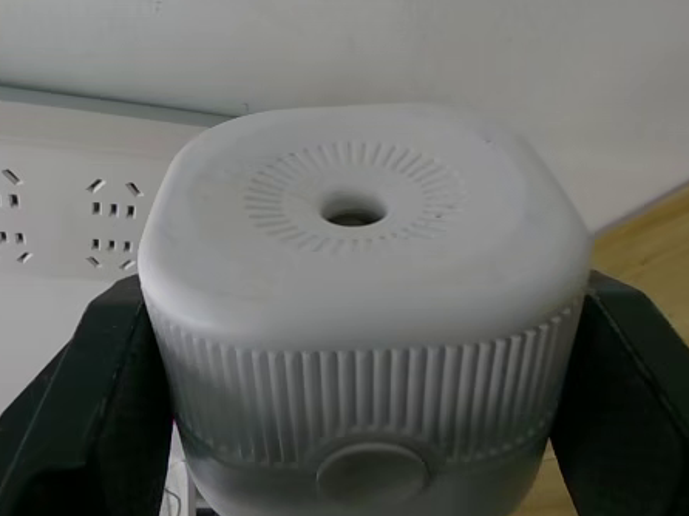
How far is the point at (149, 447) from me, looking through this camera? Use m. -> approx. 0.076 m
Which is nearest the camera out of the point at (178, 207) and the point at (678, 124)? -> the point at (178, 207)
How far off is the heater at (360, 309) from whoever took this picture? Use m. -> approx. 0.065 m
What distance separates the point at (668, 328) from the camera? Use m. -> approx. 0.075 m
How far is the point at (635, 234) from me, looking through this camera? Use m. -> approx. 0.314 m
